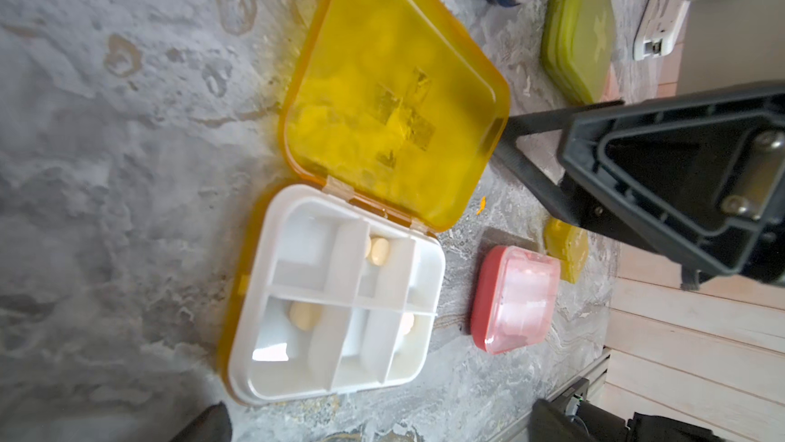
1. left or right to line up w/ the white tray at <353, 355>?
Left
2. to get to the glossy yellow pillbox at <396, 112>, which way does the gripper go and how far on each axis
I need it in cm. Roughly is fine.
1 cm to the right / 7 cm up / 8 cm forward
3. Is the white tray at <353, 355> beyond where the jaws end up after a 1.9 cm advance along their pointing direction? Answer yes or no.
Yes
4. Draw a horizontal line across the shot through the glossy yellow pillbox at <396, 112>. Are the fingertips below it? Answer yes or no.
Yes
